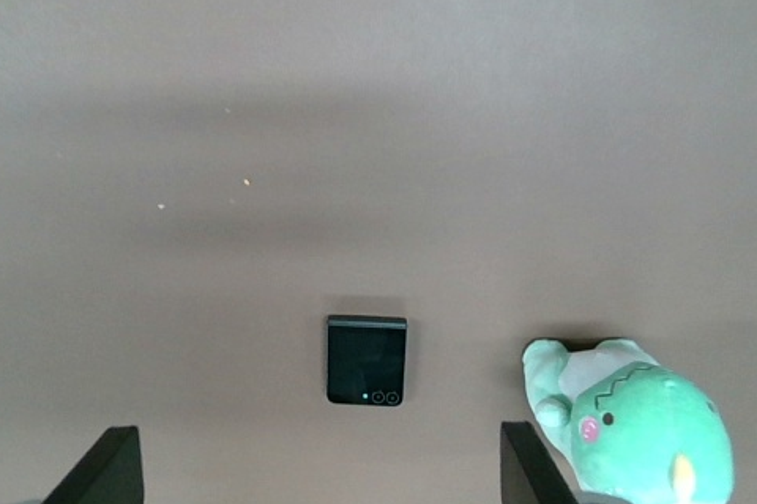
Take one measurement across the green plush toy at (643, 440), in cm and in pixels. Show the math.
Real span ~ 18.5 cm
Endpoints: (524, 356), (728, 500)
Apparent span = sqrt((728 - 524)**2 + (500 - 356)**2) = 250 px
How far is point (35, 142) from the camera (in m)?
0.53
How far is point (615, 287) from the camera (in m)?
0.53
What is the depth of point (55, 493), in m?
0.12
